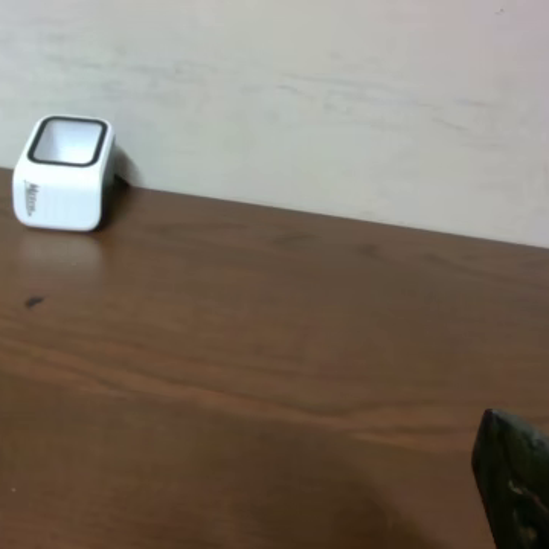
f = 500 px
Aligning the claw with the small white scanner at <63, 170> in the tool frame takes 156 mm left and 38 mm down.
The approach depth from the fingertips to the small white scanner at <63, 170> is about 408 mm.
